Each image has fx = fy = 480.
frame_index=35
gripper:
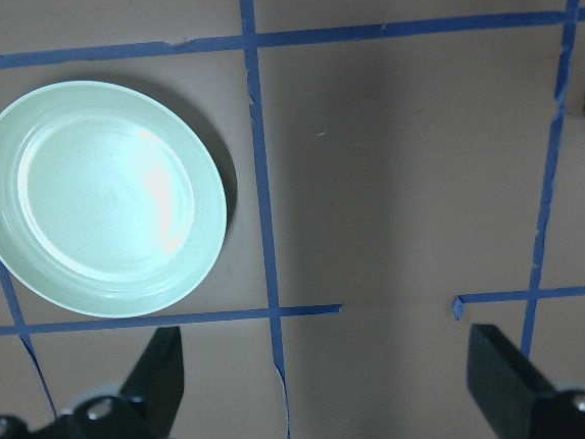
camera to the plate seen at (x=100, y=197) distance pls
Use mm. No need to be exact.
Around 390 millimetres.
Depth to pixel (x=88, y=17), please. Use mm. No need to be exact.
Around 347 millimetres.
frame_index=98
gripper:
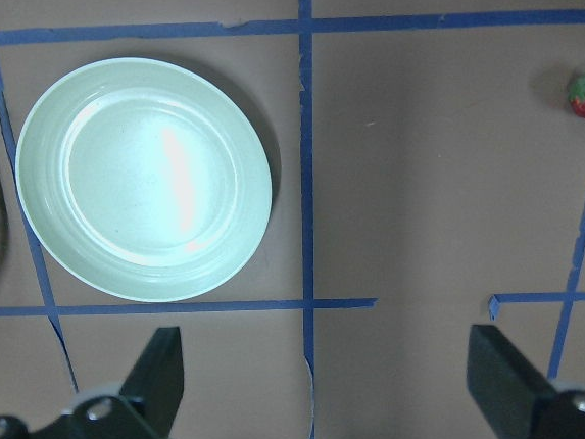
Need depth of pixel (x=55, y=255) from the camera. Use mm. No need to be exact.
Around 387 millimetres.
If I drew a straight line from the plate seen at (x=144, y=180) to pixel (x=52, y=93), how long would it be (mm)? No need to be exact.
Around 90 millimetres.
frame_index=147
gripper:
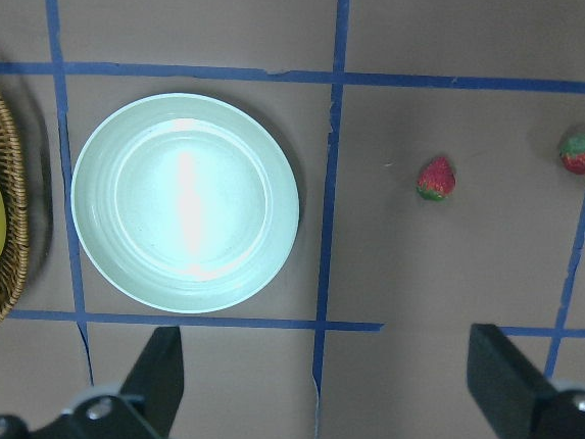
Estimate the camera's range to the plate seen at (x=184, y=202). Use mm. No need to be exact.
Around 429 millimetres.
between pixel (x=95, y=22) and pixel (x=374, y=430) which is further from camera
Pixel (x=374, y=430).
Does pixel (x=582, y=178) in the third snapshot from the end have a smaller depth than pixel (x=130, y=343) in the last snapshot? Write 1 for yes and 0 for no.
1
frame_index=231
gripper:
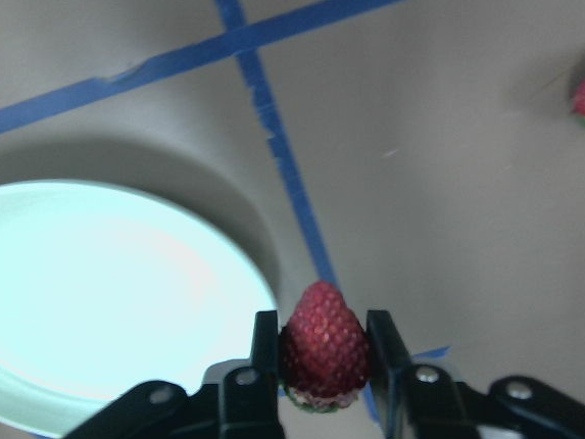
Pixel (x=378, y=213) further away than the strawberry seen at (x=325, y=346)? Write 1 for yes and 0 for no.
1
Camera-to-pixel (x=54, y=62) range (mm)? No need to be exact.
Around 194 millimetres.
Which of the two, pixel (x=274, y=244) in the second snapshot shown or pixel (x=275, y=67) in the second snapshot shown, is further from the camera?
Pixel (x=274, y=244) in the second snapshot shown.
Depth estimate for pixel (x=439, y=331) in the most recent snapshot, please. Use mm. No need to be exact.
Around 313 millimetres.
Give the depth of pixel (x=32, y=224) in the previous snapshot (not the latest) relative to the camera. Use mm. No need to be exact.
Around 442 millimetres.
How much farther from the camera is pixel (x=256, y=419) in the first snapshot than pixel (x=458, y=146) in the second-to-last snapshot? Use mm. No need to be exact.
64 millimetres.
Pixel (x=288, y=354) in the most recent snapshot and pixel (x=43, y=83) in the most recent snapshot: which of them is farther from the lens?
Pixel (x=43, y=83) in the most recent snapshot.
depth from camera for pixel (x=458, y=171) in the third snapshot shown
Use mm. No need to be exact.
Around 430 millimetres.
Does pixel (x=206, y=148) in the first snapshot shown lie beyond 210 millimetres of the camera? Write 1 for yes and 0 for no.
1
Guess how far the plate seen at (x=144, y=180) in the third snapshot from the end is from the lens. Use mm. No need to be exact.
Around 385 millimetres.
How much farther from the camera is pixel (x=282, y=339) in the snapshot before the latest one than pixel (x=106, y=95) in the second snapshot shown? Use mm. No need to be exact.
123 millimetres.
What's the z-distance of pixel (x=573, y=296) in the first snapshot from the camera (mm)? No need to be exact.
Around 440 millimetres.
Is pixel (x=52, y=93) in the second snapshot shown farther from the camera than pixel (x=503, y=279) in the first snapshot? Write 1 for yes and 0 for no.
0
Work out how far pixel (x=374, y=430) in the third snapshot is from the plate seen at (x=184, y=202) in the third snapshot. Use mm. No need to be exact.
Around 315 millimetres.
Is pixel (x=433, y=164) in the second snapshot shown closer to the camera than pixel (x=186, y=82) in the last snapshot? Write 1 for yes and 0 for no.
0
